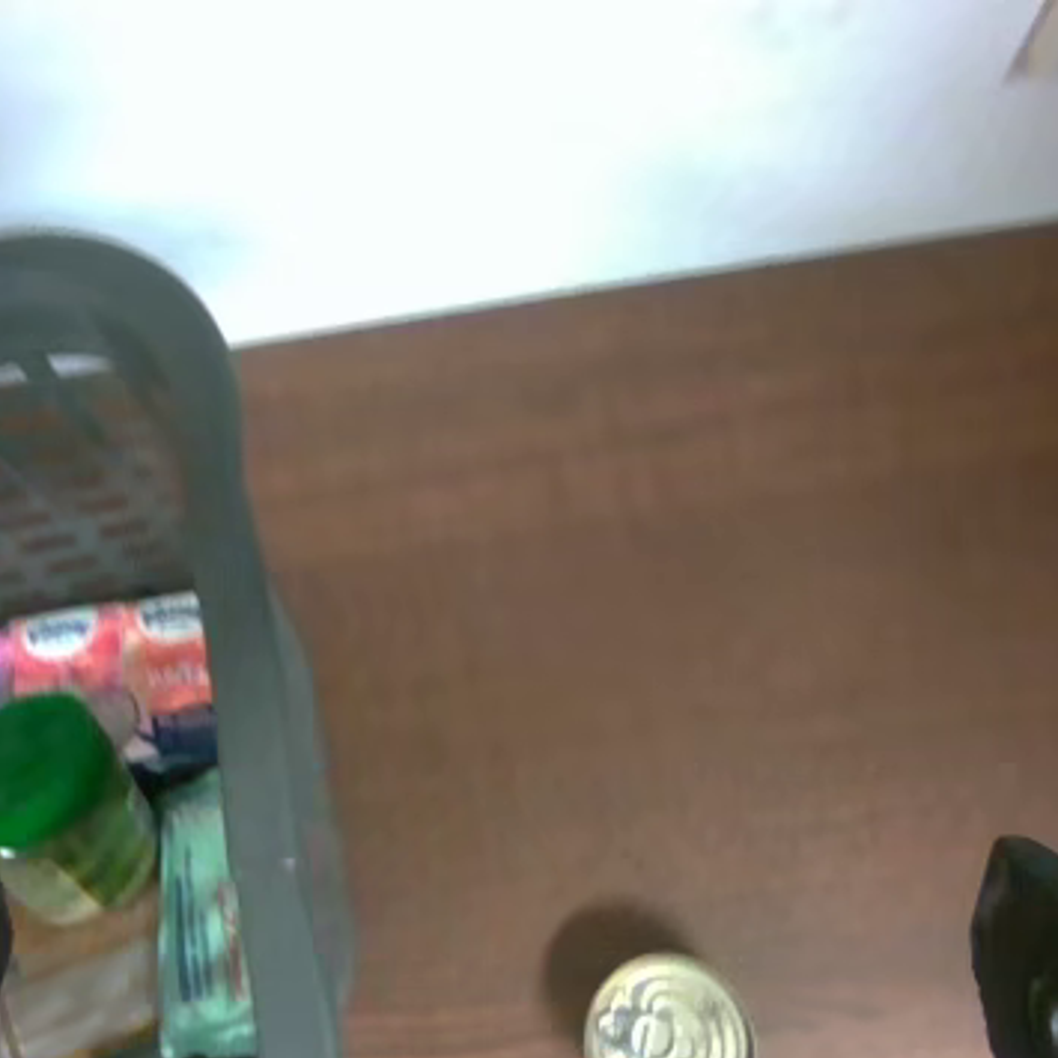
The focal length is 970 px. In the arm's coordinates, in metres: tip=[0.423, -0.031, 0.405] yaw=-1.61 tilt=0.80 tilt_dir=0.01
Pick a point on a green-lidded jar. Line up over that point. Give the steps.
Green-lidded jar: pixel (37, 791)
Spot straight below the gripper: (536, 907)
Gap right in the image ≈ -0.195 m
Gap up in the image ≈ 0.039 m
Image right, in the arm's axes = (cos(yaw), sin(yaw)) = (cos(-1.61), sin(-1.61)) = (-0.039, -0.999)
Image up, in the arm's axes = (-sin(yaw), cos(yaw)) = (0.999, -0.039)
Move = gap right * image right + gap up * image up = -0.195 * (-0.039, -0.999) + 0.039 * (0.999, -0.039) = (0.047, 0.193) m
New position = tip + move = (0.423, -0.031) + (0.047, 0.193) = (0.470, 0.162) m
Distance to move = sqrt(0.047^2 + 0.193^2) = 0.199 m
Lined up before moving (within 0.02 m)? 0.199 >= 0.02, so no
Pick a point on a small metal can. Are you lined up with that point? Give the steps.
Small metal can: pixel (666, 1026)
Spot straight below the gripper: (536, 907)
Gap right in the image ≈ 0.058 m
Gap up in the image ≈ -0.051 m
Image right, in the arm's axes = (cos(yaw), sin(yaw)) = (cos(-1.61), sin(-1.61)) = (-0.039, -0.999)
Image up, in the arm's axes = (-sin(yaw), cos(yaw)) = (0.999, -0.039)
Move = gap right * image right + gap up * image up = 0.058 * (-0.039, -0.999) + (-0.051) * (0.999, -0.039) = (-0.053, -0.056) m
New position = tip + move = (0.423, -0.031) + (-0.053, -0.056) = (0.370, -0.087) m
Distance to move = sqrt((-0.053)^2 + (-0.056)^2) = 0.077 m
Lined up (within 0.02 m)? 0.077 >= 0.02, so no
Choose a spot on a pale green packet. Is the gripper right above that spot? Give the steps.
Pale green packet: pixel (210, 1029)
Spot straight below the gripper: (536, 907)
Gap right in the image ≈ -0.132 m
Gap up in the image ≈ -0.049 m
Image right, in the arm's axes = (cos(yaw), sin(yaw)) = (cos(-1.61), sin(-1.61)) = (-0.039, -0.999)
Image up, in the arm's axes = (-sin(yaw), cos(yaw)) = (0.999, -0.039)
Move = gap right * image right + gap up * image up = -0.132 * (-0.039, -0.999) + (-0.049) * (0.999, -0.039) = (-0.044, 0.134) m
New position = tip + move = (0.423, -0.031) + (-0.044, 0.134) = (0.379, 0.103) m
Distance to move = sqrt((-0.044)^2 + 0.134^2) = 0.141 m
Lined up (within 0.02 m)? 0.141 >= 0.02, so no
